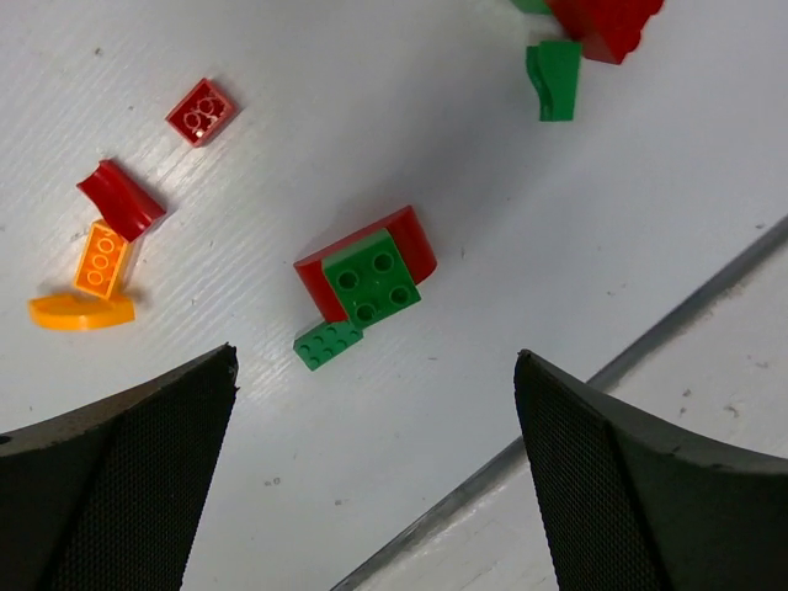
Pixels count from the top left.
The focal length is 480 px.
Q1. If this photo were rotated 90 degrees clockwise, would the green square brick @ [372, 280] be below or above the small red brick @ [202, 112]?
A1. Below.

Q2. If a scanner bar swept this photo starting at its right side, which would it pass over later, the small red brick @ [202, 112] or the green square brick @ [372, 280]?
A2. The small red brick.

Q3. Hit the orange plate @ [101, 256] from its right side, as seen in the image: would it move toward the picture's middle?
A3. No.

